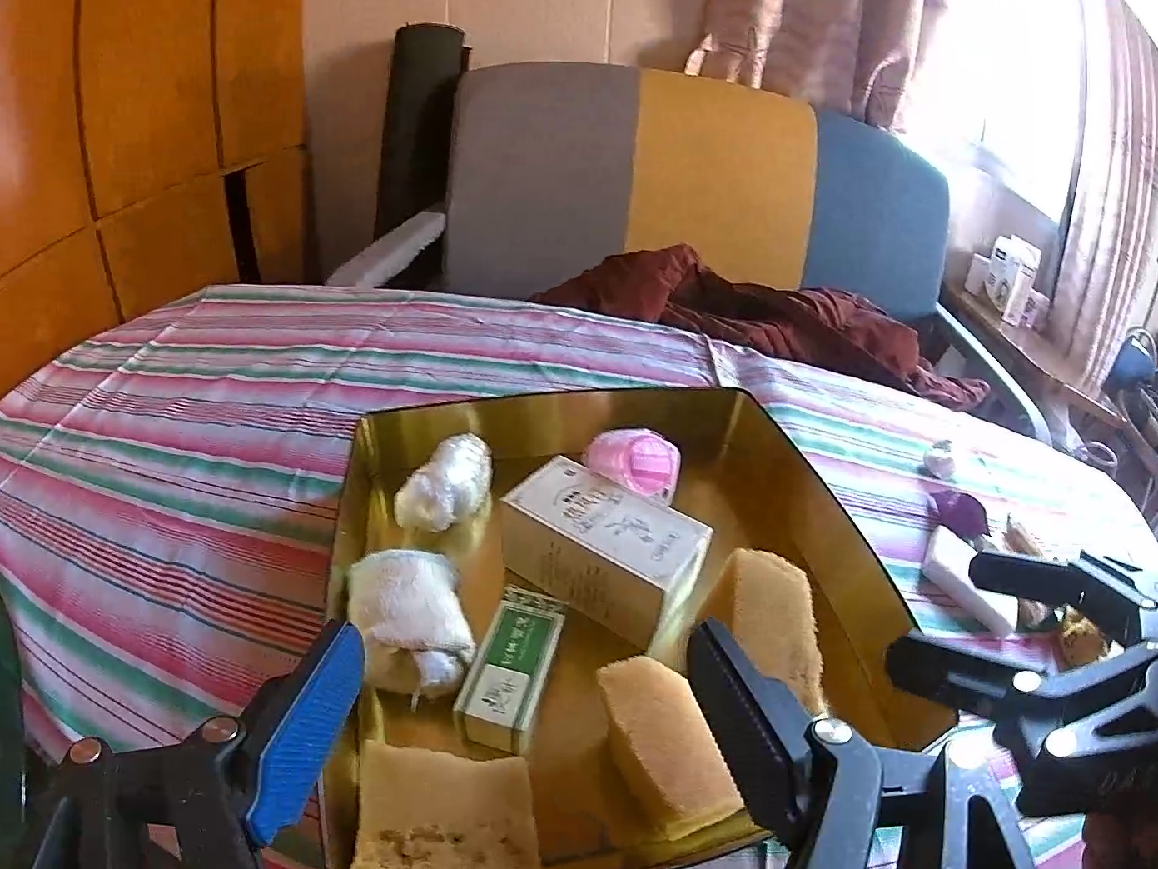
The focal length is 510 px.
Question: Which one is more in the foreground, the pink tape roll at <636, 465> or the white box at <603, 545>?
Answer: white box

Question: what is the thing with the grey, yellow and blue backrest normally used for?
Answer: sitting on

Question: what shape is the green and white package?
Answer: a rectangular box

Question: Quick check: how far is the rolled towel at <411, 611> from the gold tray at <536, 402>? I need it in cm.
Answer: 17.4

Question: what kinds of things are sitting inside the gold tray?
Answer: small boxes, sponges, white cloth bundles and a pink roll

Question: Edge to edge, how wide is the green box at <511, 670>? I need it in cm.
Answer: 3.1

